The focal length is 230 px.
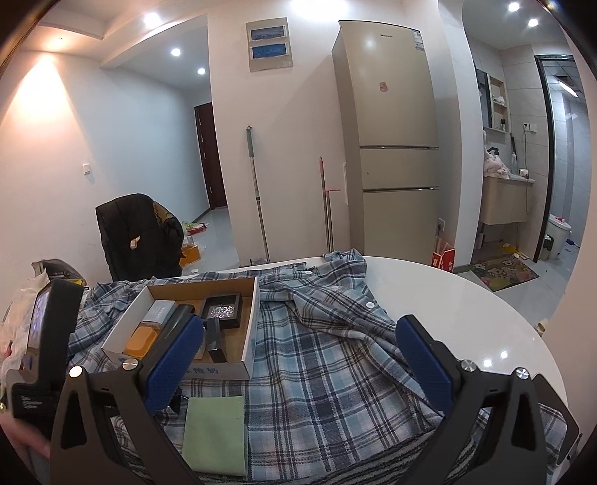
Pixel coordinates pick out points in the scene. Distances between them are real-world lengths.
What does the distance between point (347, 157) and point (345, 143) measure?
0.344 ft

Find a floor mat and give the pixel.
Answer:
(504, 272)

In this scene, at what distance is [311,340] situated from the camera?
297 millimetres

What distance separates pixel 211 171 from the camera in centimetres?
407.5

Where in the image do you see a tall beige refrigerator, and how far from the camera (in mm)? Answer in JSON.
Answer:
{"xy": [388, 142], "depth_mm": 1097}

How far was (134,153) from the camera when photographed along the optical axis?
6.589 feet

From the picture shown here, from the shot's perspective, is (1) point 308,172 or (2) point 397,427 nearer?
(2) point 397,427

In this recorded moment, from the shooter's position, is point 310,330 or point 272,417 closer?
point 272,417

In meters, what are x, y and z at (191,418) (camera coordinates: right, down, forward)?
(-0.116, 0.186, 0.181)

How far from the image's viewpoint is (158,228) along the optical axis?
134.2 centimetres

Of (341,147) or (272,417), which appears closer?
(272,417)

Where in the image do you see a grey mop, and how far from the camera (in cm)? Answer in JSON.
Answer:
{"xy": [257, 194], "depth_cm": 167.6}

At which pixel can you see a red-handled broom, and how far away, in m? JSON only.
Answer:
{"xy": [325, 202], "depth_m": 1.499}

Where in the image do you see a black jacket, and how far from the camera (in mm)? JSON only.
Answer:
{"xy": [138, 235], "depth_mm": 1270}

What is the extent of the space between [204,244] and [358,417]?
284.6 cm

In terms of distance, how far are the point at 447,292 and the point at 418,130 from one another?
1.12 m

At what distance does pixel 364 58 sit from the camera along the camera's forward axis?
0.89m

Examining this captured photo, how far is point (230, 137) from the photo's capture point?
152.0 centimetres

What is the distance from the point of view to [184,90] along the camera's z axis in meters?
3.05

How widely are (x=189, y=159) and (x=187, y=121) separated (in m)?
0.76

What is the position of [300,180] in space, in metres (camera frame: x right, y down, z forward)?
(0.022, -0.513, 1.655)

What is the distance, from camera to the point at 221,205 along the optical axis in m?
4.36
